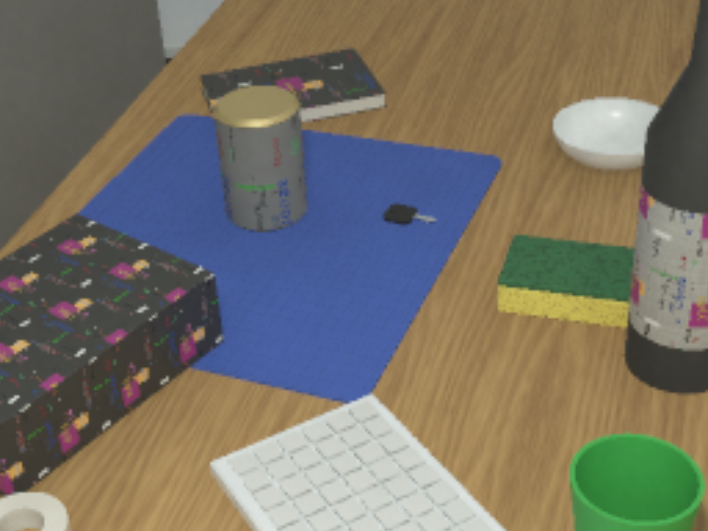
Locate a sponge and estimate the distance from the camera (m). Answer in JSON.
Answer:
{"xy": [568, 280], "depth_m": 0.954}

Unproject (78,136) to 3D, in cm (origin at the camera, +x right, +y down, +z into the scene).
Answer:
(-39.9, -18.6, 176.8)

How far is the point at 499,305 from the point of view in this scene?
3.191ft

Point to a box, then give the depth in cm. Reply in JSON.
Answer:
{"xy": [42, 352], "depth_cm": 84.8}

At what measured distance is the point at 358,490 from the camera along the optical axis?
798mm

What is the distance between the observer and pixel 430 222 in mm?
1081

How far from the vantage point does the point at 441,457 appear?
84.4cm

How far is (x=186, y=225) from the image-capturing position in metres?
1.101

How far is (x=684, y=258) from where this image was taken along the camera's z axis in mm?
825

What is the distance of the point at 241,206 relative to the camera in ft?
3.513

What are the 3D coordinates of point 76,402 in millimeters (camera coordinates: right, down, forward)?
(-192, 95, 840)

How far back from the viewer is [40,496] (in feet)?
2.630
